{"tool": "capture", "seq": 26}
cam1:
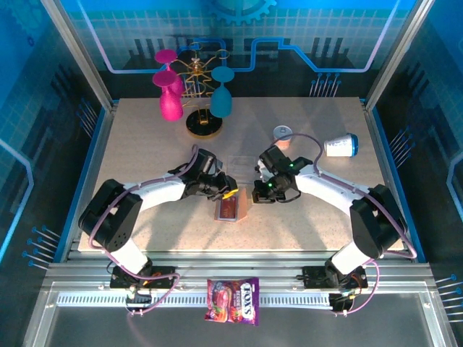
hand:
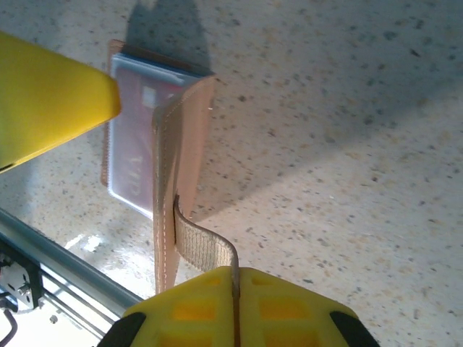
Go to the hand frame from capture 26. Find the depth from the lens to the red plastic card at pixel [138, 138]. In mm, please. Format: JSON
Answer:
{"result_mm": 174}
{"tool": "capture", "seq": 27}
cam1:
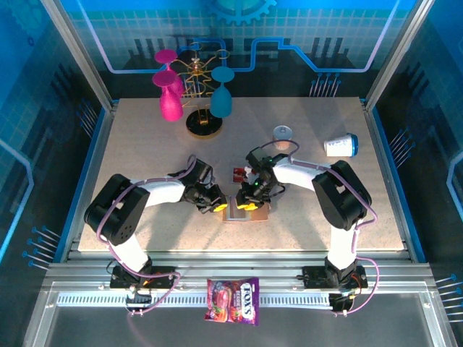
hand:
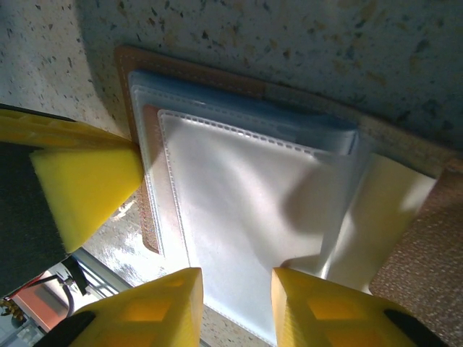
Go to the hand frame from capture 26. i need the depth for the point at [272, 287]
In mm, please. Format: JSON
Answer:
{"result_mm": 75}
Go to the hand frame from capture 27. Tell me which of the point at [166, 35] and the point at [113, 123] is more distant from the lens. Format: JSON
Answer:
{"result": "point at [113, 123]"}
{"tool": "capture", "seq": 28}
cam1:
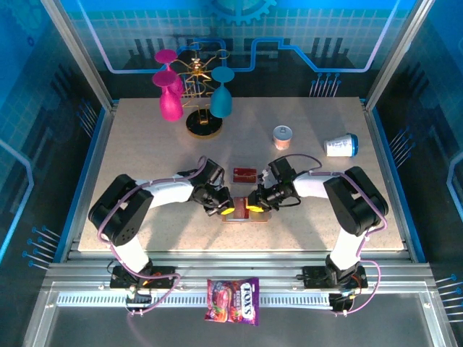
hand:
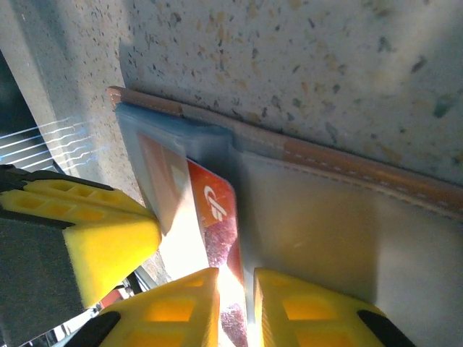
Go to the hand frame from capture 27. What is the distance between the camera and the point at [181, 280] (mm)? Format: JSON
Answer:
{"result_mm": 79}
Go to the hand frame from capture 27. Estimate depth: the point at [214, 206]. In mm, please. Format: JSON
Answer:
{"result_mm": 91}
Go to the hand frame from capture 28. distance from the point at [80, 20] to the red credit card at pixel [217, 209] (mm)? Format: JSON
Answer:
{"result_mm": 125}
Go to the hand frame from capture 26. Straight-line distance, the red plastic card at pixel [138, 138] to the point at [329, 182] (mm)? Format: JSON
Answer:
{"result_mm": 114}
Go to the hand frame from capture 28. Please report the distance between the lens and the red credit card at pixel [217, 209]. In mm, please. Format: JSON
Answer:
{"result_mm": 82}
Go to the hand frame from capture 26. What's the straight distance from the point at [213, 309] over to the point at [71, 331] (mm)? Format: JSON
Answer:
{"result_mm": 366}
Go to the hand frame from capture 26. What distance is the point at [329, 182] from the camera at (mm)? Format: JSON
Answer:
{"result_mm": 142}
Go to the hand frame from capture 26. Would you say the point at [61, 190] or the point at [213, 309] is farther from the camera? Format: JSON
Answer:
{"result": "point at [61, 190]"}
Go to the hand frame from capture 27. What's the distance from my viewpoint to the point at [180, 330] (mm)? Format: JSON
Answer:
{"result_mm": 61}
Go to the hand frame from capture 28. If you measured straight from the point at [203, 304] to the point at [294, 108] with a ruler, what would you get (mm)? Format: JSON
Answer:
{"result_mm": 50}
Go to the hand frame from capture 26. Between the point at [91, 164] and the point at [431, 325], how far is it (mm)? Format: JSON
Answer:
{"result_mm": 244}
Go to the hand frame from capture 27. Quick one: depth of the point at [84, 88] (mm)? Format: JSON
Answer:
{"result_mm": 124}
